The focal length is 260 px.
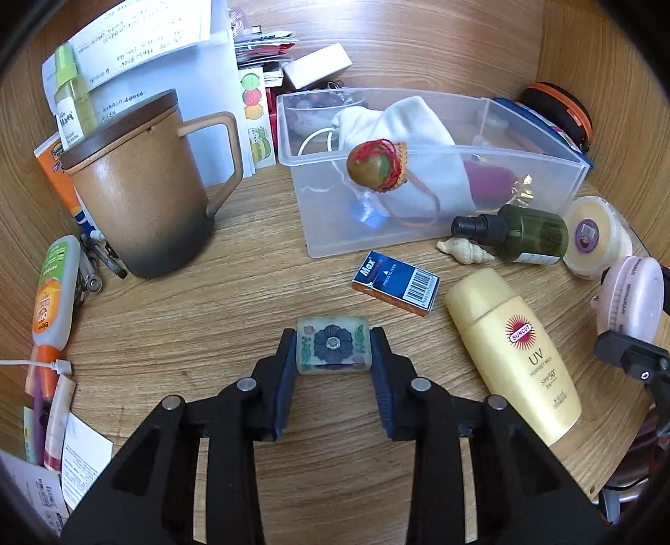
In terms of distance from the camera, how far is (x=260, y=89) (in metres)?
0.19

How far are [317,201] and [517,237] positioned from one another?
0.13 metres

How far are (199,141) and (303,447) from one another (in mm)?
258

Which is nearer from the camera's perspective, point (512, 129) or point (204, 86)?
point (204, 86)

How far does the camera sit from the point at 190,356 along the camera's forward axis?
0.12 metres

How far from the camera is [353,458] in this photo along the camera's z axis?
0.303 ft

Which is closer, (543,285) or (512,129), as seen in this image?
(543,285)

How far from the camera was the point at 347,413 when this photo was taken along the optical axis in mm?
106

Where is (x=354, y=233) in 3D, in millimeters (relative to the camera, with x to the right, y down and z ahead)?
(12, -23, 157)

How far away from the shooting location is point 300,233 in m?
0.18

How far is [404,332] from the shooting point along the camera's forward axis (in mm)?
132

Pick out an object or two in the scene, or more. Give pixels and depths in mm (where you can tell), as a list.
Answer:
- shell (463, 252): 154 mm
- green bottle (528, 235): 135 mm
- spray bottle (73, 97)
- tube (52, 294)
- yellow sunscreen bottle (513, 352): 95 mm
- clear plastic bin (436, 227)

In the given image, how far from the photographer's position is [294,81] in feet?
0.73

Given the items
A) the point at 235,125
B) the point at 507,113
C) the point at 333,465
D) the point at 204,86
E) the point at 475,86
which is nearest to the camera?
the point at 333,465

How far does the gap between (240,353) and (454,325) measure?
0.12 m

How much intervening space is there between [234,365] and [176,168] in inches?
4.67

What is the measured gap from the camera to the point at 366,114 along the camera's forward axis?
0.474ft

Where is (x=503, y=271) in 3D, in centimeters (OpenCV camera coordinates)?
(12.1, 0.1, 15.6)
